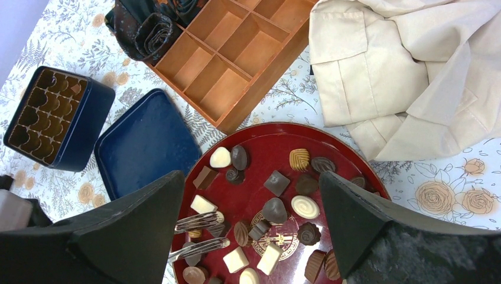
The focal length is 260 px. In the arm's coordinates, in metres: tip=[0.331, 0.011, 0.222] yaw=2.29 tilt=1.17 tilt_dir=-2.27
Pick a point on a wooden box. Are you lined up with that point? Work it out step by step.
Wooden box: at (242, 41)
Going straight down, the gripper lands at: (304, 198)
Error right in the image ≈ -0.088 m
Error up in the image ≈ 0.255 m
Image right, in the arm's axes = (cos(yaw), sin(yaw)) = (cos(2.29), sin(2.29)) = (-0.659, 0.752)
Image up, in the arm's axes = (-sin(yaw), cos(yaw)) = (-0.752, -0.659)
Move = error right * image right + error up * image up = -0.088 * (-0.659, 0.752) + 0.255 * (-0.752, -0.659) = (-0.134, -0.234) m
Target = tip + move = (0.331, 0.011) + (-0.134, -0.234) = (0.197, -0.223) m
Distance to move = sqrt((-0.134)^2 + (-0.234)^2) = 0.270 m
Lined up (within 0.02 m)? 0.270 >= 0.02, so no
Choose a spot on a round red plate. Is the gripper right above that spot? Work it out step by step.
Round red plate: at (268, 140)
Going straight down, the gripper lands at: (304, 198)
Error right in the image ≈ -0.050 m
Error up in the image ≈ 0.085 m
Image right, in the arm's axes = (cos(yaw), sin(yaw)) = (cos(2.29), sin(2.29)) = (-0.659, 0.752)
Image up, in the arm's axes = (-sin(yaw), cos(yaw)) = (-0.752, -0.659)
Move = error right * image right + error up * image up = -0.050 * (-0.659, 0.752) + 0.085 * (-0.752, -0.659) = (-0.031, -0.094) m
Target = tip + move = (0.331, 0.011) + (-0.031, -0.094) = (0.300, -0.083) m
Distance to move = sqrt((-0.031)^2 + (-0.094)^2) = 0.099 m
Lined up (within 0.02 m)? 0.099 >= 0.02, so no
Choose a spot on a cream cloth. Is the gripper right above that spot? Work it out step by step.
Cream cloth: at (406, 54)
Going straight down, the gripper lands at: (304, 198)
Error right in the image ≈ 0.133 m
Error up in the image ≈ 0.160 m
Image right, in the arm's axes = (cos(yaw), sin(yaw)) = (cos(2.29), sin(2.29)) = (-0.659, 0.752)
Image up, in the arm's axes = (-sin(yaw), cos(yaw)) = (-0.752, -0.659)
Move = error right * image right + error up * image up = 0.133 * (-0.659, 0.752) + 0.160 * (-0.752, -0.659) = (-0.208, -0.005) m
Target = tip + move = (0.331, 0.011) + (-0.208, -0.005) = (0.123, 0.006) m
Distance to move = sqrt((-0.208)^2 + (-0.005)^2) = 0.208 m
Lined up (within 0.02 m)? 0.208 >= 0.02, so no
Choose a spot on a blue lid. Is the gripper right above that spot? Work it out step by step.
Blue lid: at (146, 147)
Going straight down, the gripper lands at: (304, 198)
Error right in the image ≈ -0.279 m
Error up in the image ≈ 0.096 m
Image right, in the arm's axes = (cos(yaw), sin(yaw)) = (cos(2.29), sin(2.29)) = (-0.659, 0.752)
Image up, in the arm's axes = (-sin(yaw), cos(yaw)) = (-0.752, -0.659)
Move = error right * image right + error up * image up = -0.279 * (-0.659, 0.752) + 0.096 * (-0.752, -0.659) = (0.112, -0.273) m
Target = tip + move = (0.331, 0.011) + (0.112, -0.273) = (0.443, -0.262) m
Distance to move = sqrt(0.112^2 + (-0.273)^2) = 0.295 m
Lined up (within 0.02 m)? 0.295 >= 0.02, so no
